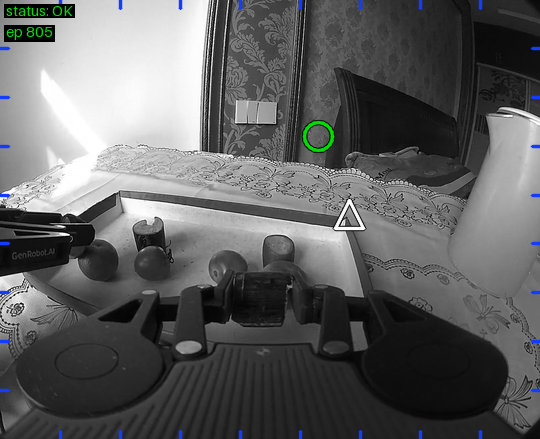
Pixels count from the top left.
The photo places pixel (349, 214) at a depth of three hundred seventy-five millimetres.
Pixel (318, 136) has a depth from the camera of one thousand one hundred fifty-six millimetres.
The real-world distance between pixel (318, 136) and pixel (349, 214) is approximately eight hundred seventy-five millimetres.
